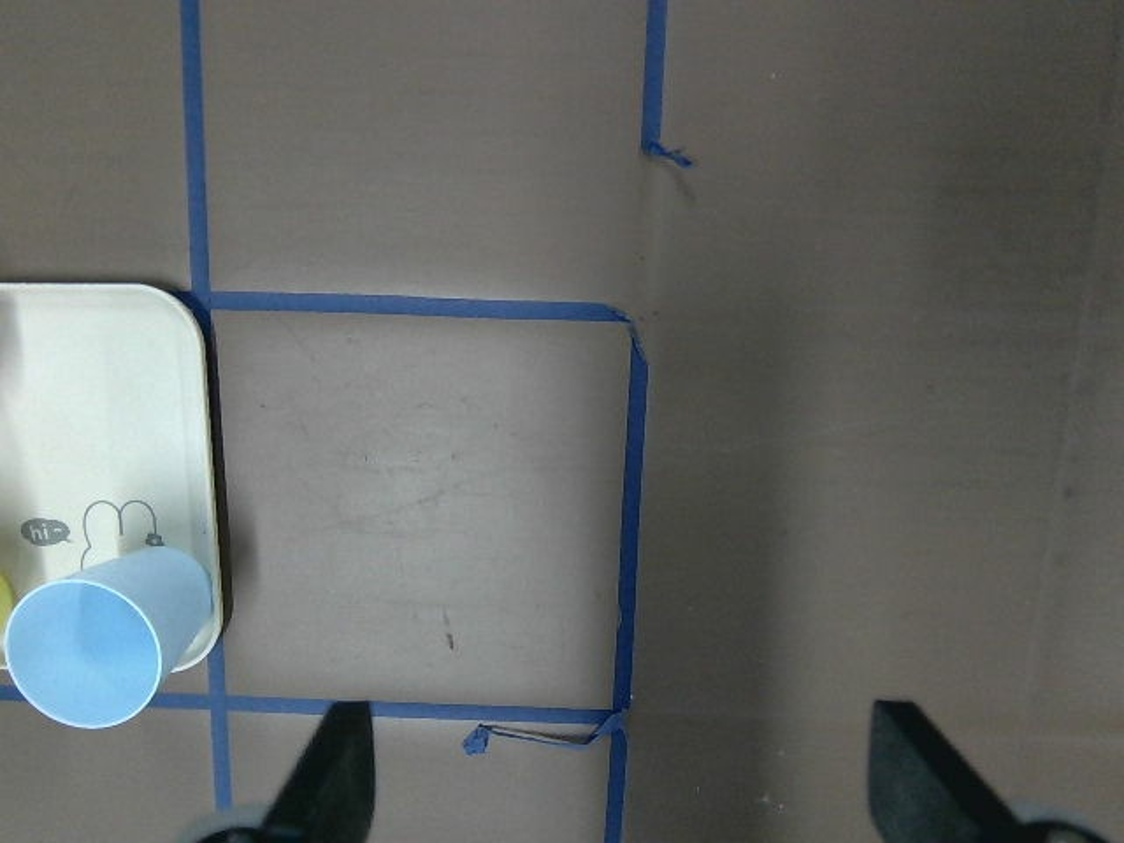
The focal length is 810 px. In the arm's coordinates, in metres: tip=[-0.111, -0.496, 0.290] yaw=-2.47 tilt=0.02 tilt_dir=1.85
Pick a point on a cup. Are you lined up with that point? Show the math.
Cup: at (95, 640)
Where the gripper would land: (595, 460)
Offset right in the picture ≈ -0.274 m
Offset up in the picture ≈ -0.088 m
Picture right, in the arm's axes = (cos(yaw), sin(yaw)) = (cos(-2.47), sin(-2.47)) = (-0.783, -0.622)
Picture up, in the arm's axes = (-sin(yaw), cos(yaw)) = (0.622, -0.783)
Move = offset right · picture right + offset up · picture up = -0.274 · (-0.783, -0.622) + (-0.088) · (0.622, -0.783) = (0.160, 0.239) m
Target = tip + move = (-0.111, -0.496) + (0.160, 0.239) = (0.049, -0.257) m
Length of the move = √(0.160² + 0.239²) = 0.288 m
Lined up (within 0.02 m)? 0.288 ≥ 0.02, so no
